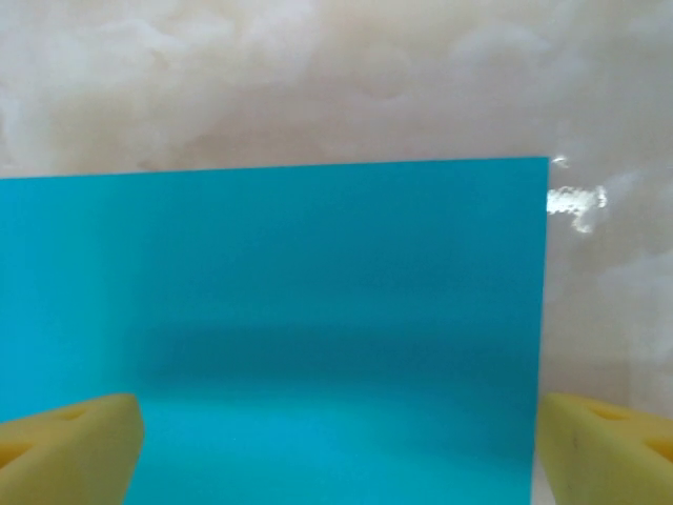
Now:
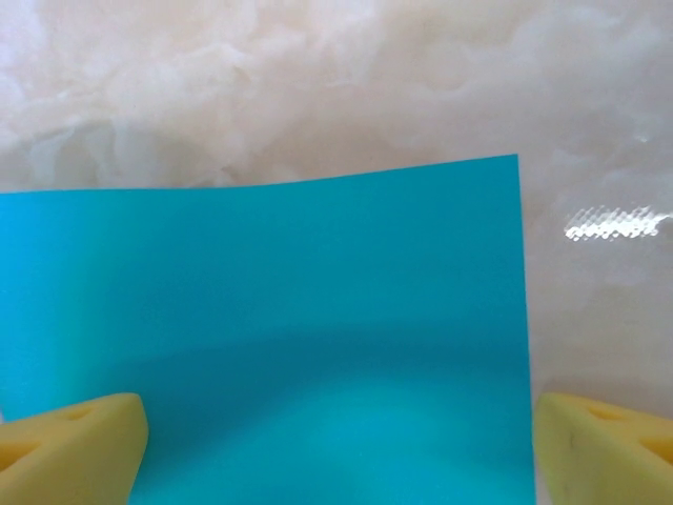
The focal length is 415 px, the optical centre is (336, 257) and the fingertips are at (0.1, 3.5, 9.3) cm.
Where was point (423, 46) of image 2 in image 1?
[361, 50]
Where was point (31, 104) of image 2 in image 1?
out of view
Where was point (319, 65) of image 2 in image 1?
[248, 59]
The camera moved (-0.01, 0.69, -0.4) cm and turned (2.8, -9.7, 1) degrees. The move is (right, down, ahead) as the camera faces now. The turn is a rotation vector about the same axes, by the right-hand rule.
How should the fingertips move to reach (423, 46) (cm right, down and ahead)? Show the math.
In image 1: (361, 50)
Lens distortion: small
Without the rotation = (361, 50) rotated by (-2.8, 9.7, -1) degrees = (428, 69)
Parallax in y = 69 - 46 = 23 px
Pixels from centre = 69 - 257 = -188 px
Depth = (focal length * move down - pixels from centre * move ahead) / parallax = (415 * 0.69 - (-188) * (-0.4)) / 23 = (286.35 - 75.2) / 23 = 211.15 / 23 = 9.2 cm
Right of the camera = (x - centre x) * depth / focal length = (423 - 336) * 9.2 / 415 = 1.9 cm
Down from the camera = (y - centre y) * depth / focal length = (46 - 257) * 9.2 / 415 = -4.7 cm
Offset = (right, down, depth) - fingertips = (1.9, -4.7, 9.2) - (0.1, 3.5, 9.3) = (1.8, -8.2, -0.1) cm
Would closing now pinch that exact spot? no
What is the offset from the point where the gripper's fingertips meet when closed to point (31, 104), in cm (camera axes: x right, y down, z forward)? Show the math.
In image 1: out of view, so can't triangulate
Depth ≈ 13.3 cm
Right of the camera ≈ -10.0 cm
Down from the camera ≈ -5.0 cm
Offset = (right, down, depth) - fingertips = (-10.0, -5.0, 13.3) - (0.1, 3.5, 9.3) = (-10.1, -8.5, 4.0) cm
Would closing now pinch that exact spot? no
